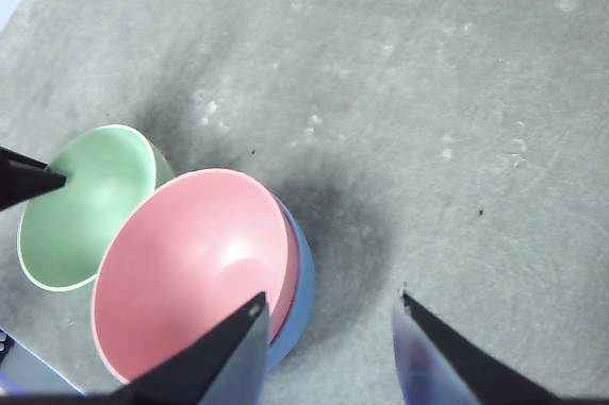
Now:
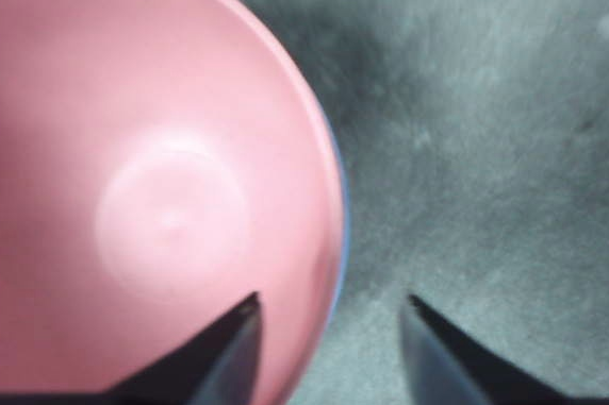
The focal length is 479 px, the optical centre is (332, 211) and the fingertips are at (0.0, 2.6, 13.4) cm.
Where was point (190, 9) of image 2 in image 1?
[238, 188]
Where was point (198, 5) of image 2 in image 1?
[240, 184]
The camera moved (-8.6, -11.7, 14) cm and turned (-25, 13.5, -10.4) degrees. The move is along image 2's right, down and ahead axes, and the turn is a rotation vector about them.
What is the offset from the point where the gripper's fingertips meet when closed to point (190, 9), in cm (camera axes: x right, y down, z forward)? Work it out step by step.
Same point in image 1: (238, 188)
Lens distortion: small
Corrected for the turn = (238, 188) rotated by (25, -13.5, 10.4) degrees = (117, -87)
Shift in y = -87 - 9 = -96 px
Pixels from centre = -87 - 211 = -298 px
Depth = (focal length · move down - pixels from centre · move ahead) / shift = (479 · (-11.7) - (-298) · 14) / (-96) = (-5604.3 - (-4172)) / (-96) = -1432.3 / (-96) = 14.9 cm
Right of the camera = (x - centre x) · depth / focal length = (190 - 332) · 14.9 / 479 = -4.4 cm
Down from the camera = (y - centre y) · depth / focal length = (9 - 211) · 14.9 / 479 = -6.3 cm
Offset = (right, down, depth) - fingertips = (-4.4, -6.3, 14.9) - (0.0, 2.6, 13.4) = (-4.4, -8.9, 1.5) cm
If I closed now, would that point be between the fingertips? no
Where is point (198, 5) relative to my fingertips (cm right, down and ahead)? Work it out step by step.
Same point in image 1: (240, 184)
Lens distortion: small
Corrected for the turn = (240, 184) rotated by (25, -13.5, 10.4) degrees = (120, -92)
Shift in y = -92 - 5 = -97 px
Pixels from centre = -92 - 211 = -303 px
Depth = (focal length · move down - pixels from centre · move ahead) / shift = (479 · (-11.7) - (-303) · 14) / (-97) = (-5604.3 - (-4242)) / (-97) = -1362.3 / (-97) = 14.0 cm
Right of the camera = (x - centre x) · depth / focal length = (198 - 332) · 14.0 / 479 = -3.9 cm
Down from the camera = (y - centre y) · depth / focal length = (5 - 211) · 14.0 / 479 = -6.0 cm
Offset = (right, down, depth) - fingertips = (-3.9, -6.0, 14.0) - (0.0, 2.6, 13.4) = (-3.9, -8.6, 0.6) cm
If I closed now, would that point be between the fingertips? no
